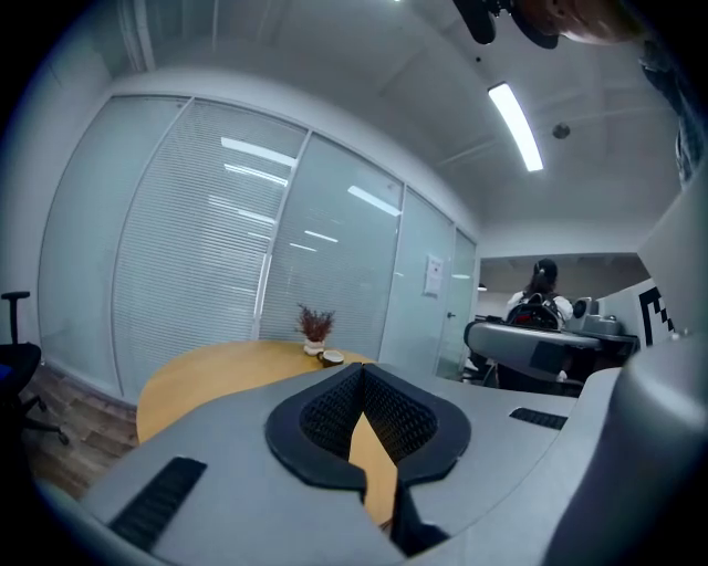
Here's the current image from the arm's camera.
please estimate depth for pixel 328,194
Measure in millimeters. 1185
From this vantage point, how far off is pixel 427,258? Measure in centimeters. 180.5
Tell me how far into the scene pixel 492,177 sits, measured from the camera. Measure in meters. 2.197
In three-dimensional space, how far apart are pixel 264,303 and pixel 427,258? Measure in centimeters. 166.5
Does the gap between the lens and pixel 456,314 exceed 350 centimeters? no
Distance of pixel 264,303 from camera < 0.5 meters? no
